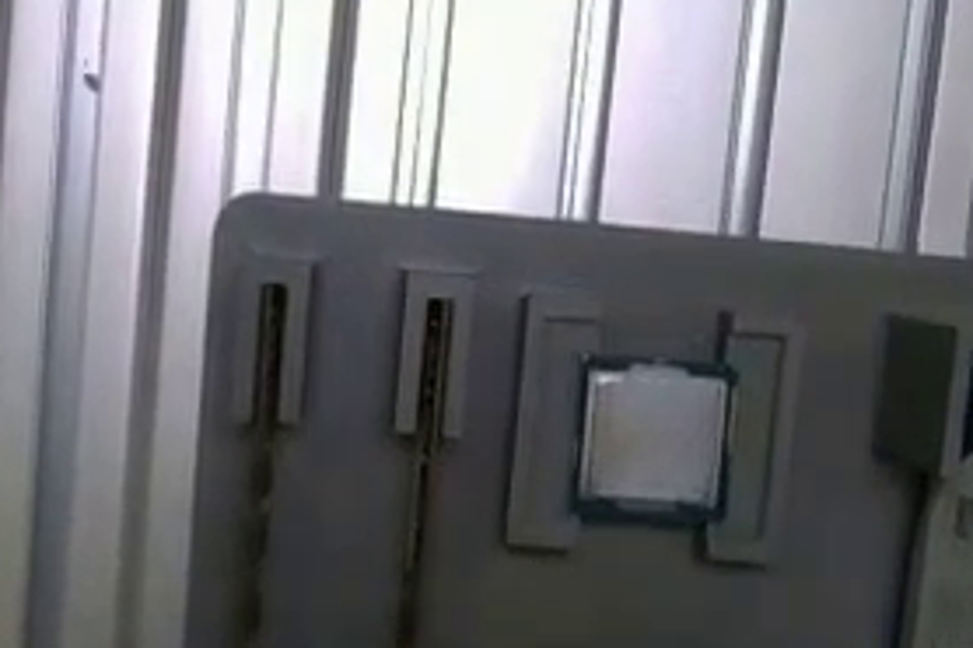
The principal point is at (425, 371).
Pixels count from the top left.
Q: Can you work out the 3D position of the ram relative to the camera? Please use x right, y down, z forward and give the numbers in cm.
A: (-0.3, 4.6, 32.4)
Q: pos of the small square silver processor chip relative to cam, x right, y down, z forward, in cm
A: (5.2, 1.7, 31.7)
